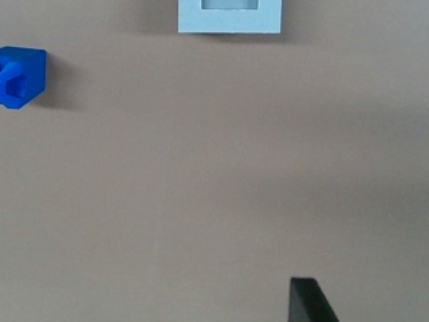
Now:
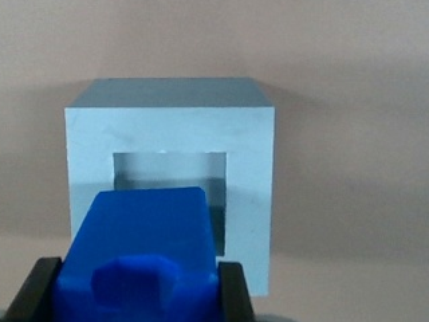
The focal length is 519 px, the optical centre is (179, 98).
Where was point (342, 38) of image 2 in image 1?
out of view
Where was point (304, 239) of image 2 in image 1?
[302, 35]
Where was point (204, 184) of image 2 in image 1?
out of view
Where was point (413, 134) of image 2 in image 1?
out of view
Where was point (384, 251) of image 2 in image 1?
[350, 44]
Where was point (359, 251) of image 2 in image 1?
[335, 44]
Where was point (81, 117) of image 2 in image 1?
out of view
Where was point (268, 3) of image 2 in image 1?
out of view
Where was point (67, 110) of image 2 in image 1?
out of view
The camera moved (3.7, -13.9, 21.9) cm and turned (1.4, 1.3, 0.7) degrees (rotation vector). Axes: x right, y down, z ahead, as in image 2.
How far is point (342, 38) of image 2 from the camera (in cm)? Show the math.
In image 1: out of view, so can't triangulate
Depth by eye ≈ 29.2 cm
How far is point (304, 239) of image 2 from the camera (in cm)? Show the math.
In image 1: (302, 35)
Lens distortion: small
Without the rotation = (302, 35) rotated by (-1.4, -1.3, -0.7) degrees = (289, 47)
Shift in y = 47 - 239 = -192 px
Pixels from centre = 47 - 98 = -51 px
Depth = (focal length · move down - pixels from centre · move ahead) / shift = (519 · (-13.9) - (-51) · 21.9) / (-192) = (-7214.1 - (-1116.9)) / (-192) = -6097.2 / (-192) = 31.8 cm
